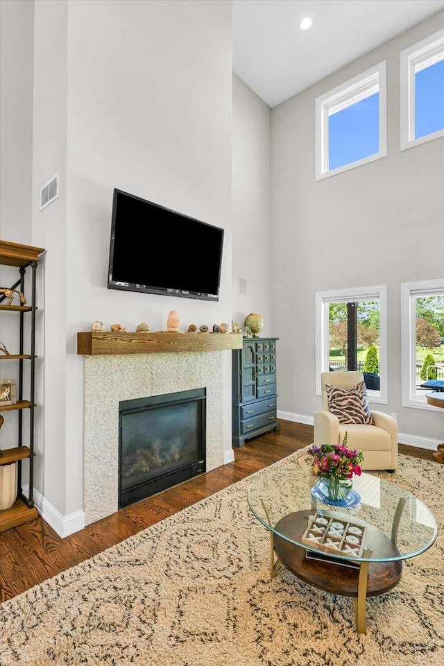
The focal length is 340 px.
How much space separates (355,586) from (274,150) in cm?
605

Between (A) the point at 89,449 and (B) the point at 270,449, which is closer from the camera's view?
(A) the point at 89,449

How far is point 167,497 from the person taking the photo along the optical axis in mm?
2885

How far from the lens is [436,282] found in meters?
4.10

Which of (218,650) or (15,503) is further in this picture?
(15,503)

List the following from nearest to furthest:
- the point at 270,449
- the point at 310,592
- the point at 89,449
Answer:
the point at 310,592 < the point at 89,449 < the point at 270,449

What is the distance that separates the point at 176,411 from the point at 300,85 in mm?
5382

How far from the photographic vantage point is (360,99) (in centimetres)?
499

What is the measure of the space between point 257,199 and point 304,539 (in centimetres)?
502

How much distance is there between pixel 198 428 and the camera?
3430 millimetres

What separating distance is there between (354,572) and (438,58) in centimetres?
575

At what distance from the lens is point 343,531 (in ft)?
5.69

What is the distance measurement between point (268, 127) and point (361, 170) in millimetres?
2019

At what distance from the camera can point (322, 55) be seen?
4.83 meters

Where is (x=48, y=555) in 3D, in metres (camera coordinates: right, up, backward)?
(-1.09, -1.40, -2.14)

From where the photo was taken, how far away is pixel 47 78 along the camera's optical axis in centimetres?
264

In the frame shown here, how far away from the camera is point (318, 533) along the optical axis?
1.72 m

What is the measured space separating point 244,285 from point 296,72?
3.30 m

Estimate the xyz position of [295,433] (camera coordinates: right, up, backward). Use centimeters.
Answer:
(104, -142, -478)

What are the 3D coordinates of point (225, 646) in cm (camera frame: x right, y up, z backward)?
(1, -139, -151)

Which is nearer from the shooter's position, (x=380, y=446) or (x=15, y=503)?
(x=15, y=503)

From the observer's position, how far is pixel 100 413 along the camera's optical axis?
254 centimetres

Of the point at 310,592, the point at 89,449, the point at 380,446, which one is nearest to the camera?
the point at 310,592
